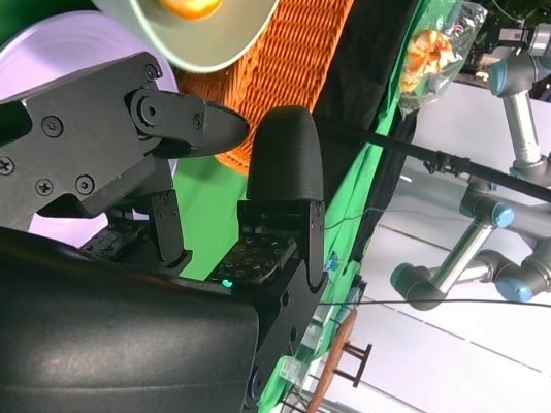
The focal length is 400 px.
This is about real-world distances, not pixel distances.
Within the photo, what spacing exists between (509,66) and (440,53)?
64.0 cm

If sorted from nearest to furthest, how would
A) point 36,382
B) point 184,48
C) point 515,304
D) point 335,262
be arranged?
point 36,382 → point 184,48 → point 335,262 → point 515,304

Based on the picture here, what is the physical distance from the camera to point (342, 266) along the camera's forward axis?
125.2 cm

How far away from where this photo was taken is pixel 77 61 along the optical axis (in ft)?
0.888

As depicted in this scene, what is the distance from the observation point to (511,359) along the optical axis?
182.5 cm

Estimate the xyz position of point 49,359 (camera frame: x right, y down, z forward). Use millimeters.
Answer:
(-36, 25, 62)

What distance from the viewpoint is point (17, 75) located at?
0.233 m

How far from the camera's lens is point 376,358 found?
6.446 ft

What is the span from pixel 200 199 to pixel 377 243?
164.5 centimetres

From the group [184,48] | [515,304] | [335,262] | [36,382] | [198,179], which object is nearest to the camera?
[36,382]

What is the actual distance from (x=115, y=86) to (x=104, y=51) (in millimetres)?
210

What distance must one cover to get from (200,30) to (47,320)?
0.287 metres

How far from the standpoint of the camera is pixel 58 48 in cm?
25.0

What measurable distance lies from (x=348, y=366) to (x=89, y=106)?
6.850 feet

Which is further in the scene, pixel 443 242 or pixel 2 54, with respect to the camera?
pixel 443 242

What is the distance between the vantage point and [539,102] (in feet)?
5.855

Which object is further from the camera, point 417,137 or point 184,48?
point 417,137

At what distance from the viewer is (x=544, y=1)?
3739 mm

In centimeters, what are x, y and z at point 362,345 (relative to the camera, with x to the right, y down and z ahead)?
(43.3, 69.2, 199.6)

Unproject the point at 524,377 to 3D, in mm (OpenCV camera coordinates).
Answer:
(1117, 767, 1799)

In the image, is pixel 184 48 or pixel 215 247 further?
pixel 215 247

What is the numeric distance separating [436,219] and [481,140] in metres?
0.422

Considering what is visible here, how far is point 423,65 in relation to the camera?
95.8 cm
